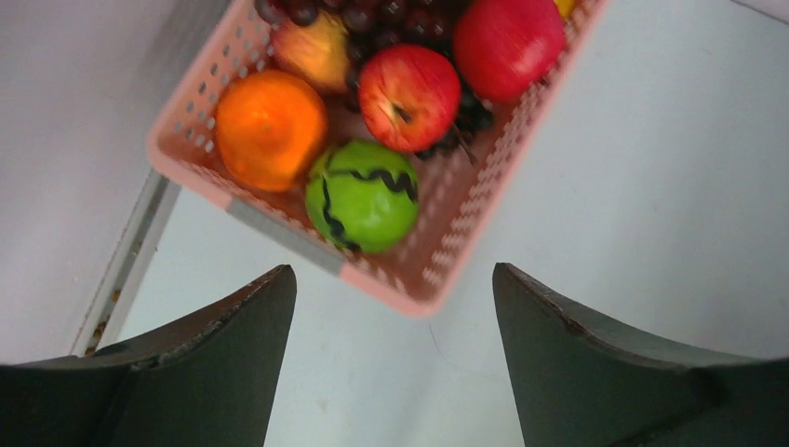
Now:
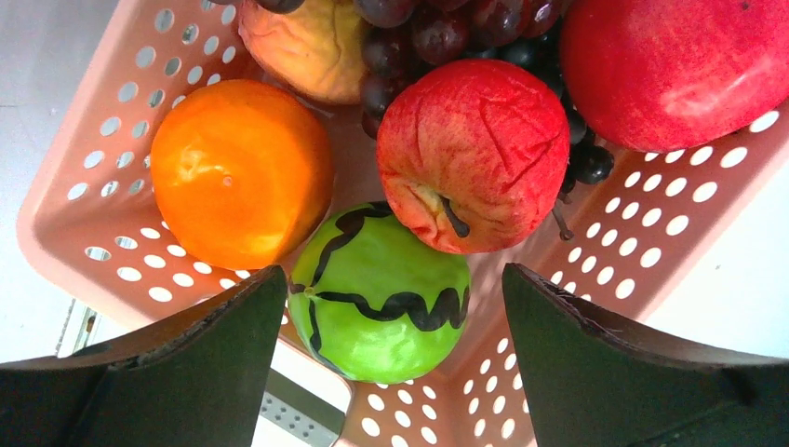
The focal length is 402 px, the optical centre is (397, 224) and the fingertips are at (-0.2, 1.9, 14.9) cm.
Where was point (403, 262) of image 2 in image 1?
[377, 154]
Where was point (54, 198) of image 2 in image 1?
[169, 125]
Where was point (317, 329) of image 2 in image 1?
[328, 196]
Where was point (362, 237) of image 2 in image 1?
[352, 145]
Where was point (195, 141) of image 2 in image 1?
[250, 99]
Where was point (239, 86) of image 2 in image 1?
[275, 72]
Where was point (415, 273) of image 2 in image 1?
[385, 159]
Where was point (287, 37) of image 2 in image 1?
[305, 44]
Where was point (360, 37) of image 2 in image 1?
[344, 45]
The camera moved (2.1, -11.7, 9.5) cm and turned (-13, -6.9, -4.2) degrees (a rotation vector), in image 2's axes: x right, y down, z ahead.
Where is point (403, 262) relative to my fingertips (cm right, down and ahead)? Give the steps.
Same point in image 1: (377, 154)
Lens distortion: small
With the camera's turn undone = (377, 154) rotated by (13, 6.9, 4.2) degrees = (435, 55)
Parallax in y = 55 - 262 = -207 px
Pixels from centre = 55 - 224 = -169 px
Depth = (focal length * move down - pixels from centre * move ahead) / parallax = (402 * (-11.7) - (-169) * 9.5) / (-207) = (-4703.4 - (-1605.5)) / (-207) = -3097.9 / (-207) = 15.0 cm
Right of the camera = (x - centre x) * depth / focal length = (403 - 397) * 15.0 / 402 = 0.2 cm
Down from the camera = (y - centre y) * depth / focal length = (262 - 224) * 15.0 / 402 = 1.4 cm
From the fingertips = (right, down, depth) - fingertips = (0.2, 1.4, 15.0) - (-0.2, 1.9, 14.9) = (0.4, -0.5, 0.1) cm
Would the fingertips close on that exact spot? yes
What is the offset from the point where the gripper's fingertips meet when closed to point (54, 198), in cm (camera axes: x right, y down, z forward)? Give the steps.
Same point in image 1: (169, 125)
Lens distortion: small
With the camera's turn undone = (169, 125) rotated by (13, 6.9, 4.2) degrees = (224, 14)
Parallax in y = 14 - 198 = -184 px
Pixels from centre = 14 - 224 = -210 px
Depth = (focal length * move down - pixels from centre * move ahead) / parallax = (402 * (-11.7) - (-210) * 9.5) / (-184) = (-4703.4 - (-1995)) / (-184) = -2708.4 / (-184) = 14.7 cm
Right of the camera: about -12.7 cm
Down from the camera: about -0.9 cm
From the fingertips = (right, down, depth) - fingertips = (-12.7, -0.9, 14.7) - (-0.2, 1.9, 14.9) = (-12.5, -2.8, -0.2) cm
Would the fingertips close on that exact spot? no
